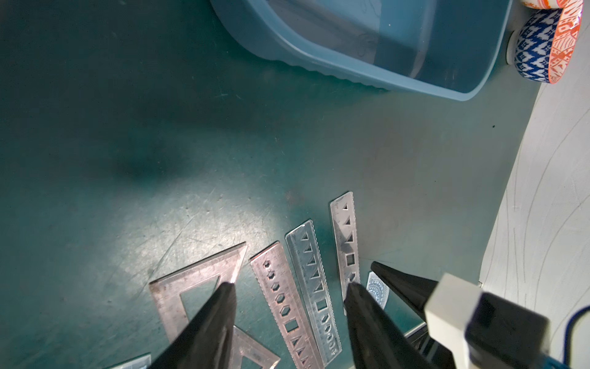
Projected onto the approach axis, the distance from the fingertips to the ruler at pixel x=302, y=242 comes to 91 mm.
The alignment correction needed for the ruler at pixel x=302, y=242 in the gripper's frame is 10 mm right and 55 mm down.
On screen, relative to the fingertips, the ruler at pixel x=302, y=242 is higher.
